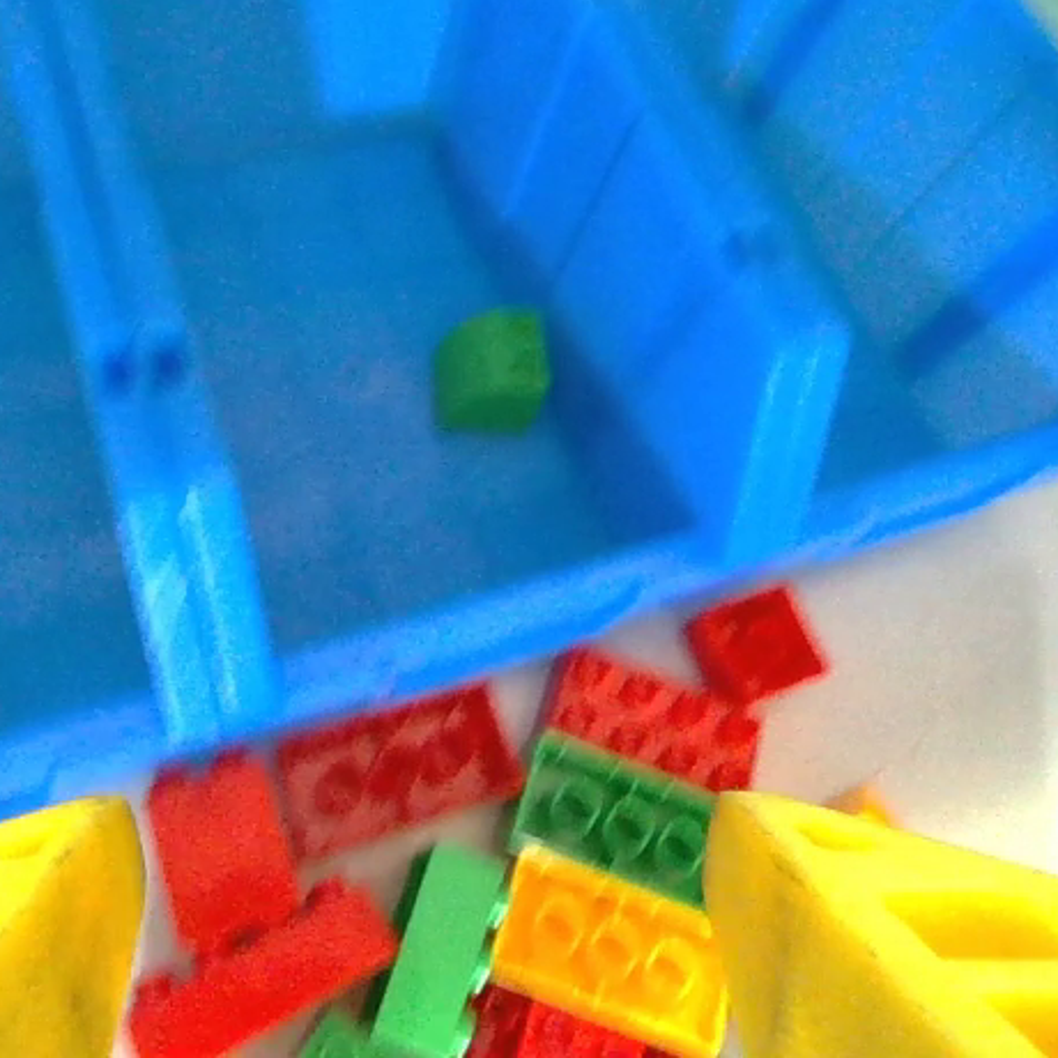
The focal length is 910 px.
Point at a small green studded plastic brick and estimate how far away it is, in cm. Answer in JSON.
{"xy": [491, 366], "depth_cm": 30.1}
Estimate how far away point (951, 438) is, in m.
0.35
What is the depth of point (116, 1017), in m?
0.09
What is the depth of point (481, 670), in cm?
25.9
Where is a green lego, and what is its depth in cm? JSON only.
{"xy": [615, 815], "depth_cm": 25.5}
